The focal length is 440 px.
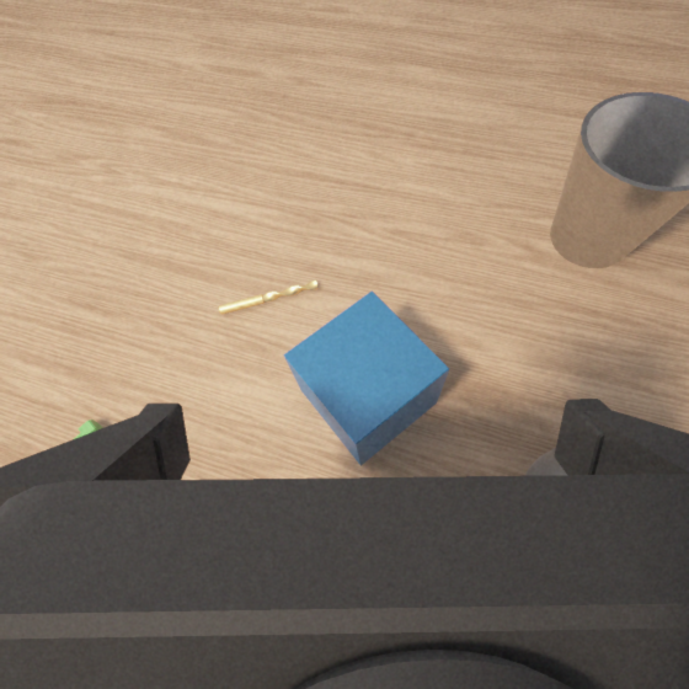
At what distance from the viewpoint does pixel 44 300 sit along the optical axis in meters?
0.307

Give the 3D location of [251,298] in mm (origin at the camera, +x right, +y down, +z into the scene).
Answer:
(-60, -30, 288)

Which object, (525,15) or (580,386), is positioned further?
(525,15)

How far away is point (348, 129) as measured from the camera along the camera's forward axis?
0.356 metres

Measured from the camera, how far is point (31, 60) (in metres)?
0.429

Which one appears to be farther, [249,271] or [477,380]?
[249,271]

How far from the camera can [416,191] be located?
0.324 metres

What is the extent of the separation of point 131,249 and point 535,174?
0.299 meters

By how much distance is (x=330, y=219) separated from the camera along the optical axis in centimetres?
31.9

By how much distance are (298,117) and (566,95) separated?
0.710 ft

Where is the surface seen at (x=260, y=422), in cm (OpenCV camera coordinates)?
(-4.9, 4.6, 25.9)

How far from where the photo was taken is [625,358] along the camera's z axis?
25.9 centimetres

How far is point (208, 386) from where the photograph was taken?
27.1 cm

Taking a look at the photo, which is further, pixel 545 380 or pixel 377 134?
pixel 377 134

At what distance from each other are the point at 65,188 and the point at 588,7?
1.572ft

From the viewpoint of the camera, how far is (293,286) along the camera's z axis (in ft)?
0.953

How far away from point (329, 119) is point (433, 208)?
0.409 feet
